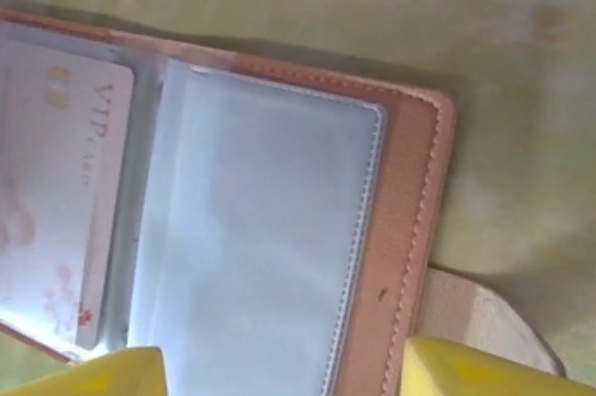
Query: Of the right or left border of the picture, which does the white credit card at (52, 197) sit nearer to?
Result: left
Query: A crop window starts centred on the image; to bring it closer to the card holder at (403, 266), should it slide right or left?
Result: right
